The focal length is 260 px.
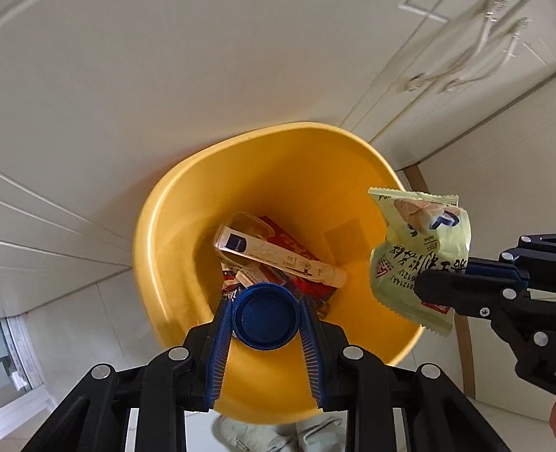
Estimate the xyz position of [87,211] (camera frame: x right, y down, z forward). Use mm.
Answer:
(-168, -15, 188)

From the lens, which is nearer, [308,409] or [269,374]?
[308,409]

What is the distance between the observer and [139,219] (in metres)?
0.16

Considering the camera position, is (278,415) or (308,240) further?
(308,240)

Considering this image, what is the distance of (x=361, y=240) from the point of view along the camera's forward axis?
28.3 cm

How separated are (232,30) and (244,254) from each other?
25.4cm

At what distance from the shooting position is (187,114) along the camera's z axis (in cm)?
13.9

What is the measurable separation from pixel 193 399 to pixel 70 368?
2.583ft

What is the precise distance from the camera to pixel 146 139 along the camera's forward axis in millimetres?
142

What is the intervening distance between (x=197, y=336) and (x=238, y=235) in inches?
9.56

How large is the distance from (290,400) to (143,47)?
9.11 inches

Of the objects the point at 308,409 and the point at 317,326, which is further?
the point at 308,409

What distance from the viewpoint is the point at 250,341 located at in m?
0.12

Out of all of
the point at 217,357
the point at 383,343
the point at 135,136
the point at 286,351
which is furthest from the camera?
the point at 286,351

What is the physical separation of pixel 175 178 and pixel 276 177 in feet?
0.42

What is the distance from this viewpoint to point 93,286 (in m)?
0.55

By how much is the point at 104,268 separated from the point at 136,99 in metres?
0.44

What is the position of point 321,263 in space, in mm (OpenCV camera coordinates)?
(56, 48, 332)

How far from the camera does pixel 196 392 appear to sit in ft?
0.20

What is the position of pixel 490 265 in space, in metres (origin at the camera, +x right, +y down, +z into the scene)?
(0.101, 0.017, 0.093)

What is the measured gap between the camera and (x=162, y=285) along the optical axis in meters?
0.16

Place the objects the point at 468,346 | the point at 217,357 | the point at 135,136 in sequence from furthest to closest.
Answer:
the point at 468,346 > the point at 135,136 > the point at 217,357

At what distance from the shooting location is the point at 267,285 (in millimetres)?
121
